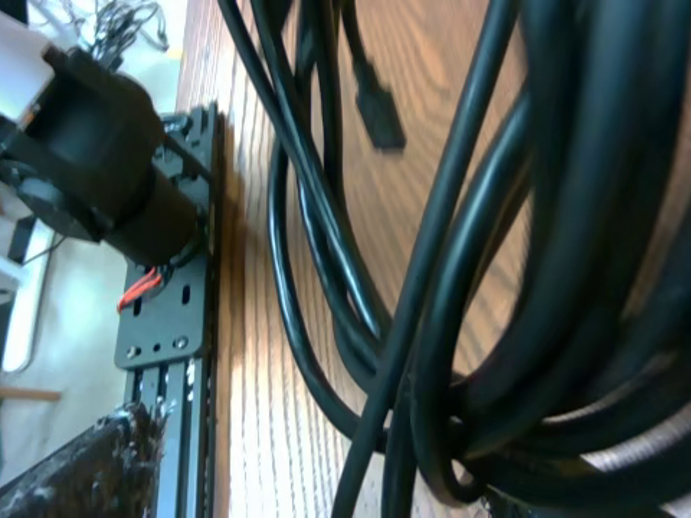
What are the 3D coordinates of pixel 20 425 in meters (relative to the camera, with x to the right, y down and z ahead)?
(-1.039, 0.533, 1.441)

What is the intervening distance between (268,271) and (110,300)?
4.803ft

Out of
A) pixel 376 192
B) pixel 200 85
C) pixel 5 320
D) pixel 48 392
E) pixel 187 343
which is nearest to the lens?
pixel 187 343

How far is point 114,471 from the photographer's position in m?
0.072

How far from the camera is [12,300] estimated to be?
176.4cm

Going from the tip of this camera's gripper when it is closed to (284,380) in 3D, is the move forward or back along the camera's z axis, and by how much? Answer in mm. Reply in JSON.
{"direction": "forward", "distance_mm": 211}

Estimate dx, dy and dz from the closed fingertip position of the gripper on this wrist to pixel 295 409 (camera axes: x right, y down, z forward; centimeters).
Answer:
(-2.7, 6.0, 19.9)

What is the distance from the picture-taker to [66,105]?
0.230 m

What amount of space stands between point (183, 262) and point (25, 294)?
1.767 m

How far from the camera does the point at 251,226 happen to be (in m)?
0.375

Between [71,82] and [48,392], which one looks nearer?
[71,82]

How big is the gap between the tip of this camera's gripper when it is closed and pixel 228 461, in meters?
0.227

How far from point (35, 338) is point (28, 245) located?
0.473 m

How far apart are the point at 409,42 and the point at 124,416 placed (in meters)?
0.424

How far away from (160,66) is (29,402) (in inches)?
63.69

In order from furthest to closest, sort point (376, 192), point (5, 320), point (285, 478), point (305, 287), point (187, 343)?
1. point (5, 320)
2. point (376, 192)
3. point (305, 287)
4. point (187, 343)
5. point (285, 478)

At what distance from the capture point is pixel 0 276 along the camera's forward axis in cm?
185.1

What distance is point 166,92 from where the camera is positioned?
209.7cm

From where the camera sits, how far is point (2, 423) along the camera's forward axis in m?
1.463

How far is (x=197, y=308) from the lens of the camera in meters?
0.319

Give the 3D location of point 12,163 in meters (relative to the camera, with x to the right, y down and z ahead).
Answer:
(-0.164, -0.047, 0.221)

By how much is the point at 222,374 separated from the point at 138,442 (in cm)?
24.8

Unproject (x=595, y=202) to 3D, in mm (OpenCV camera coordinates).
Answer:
(23, -5, 43)

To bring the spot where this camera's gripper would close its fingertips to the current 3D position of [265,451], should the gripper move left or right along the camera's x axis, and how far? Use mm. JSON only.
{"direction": "left", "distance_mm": 45}

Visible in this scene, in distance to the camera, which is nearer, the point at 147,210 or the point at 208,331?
the point at 147,210

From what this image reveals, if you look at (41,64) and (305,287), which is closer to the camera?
(41,64)

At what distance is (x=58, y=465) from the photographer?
0.206 ft
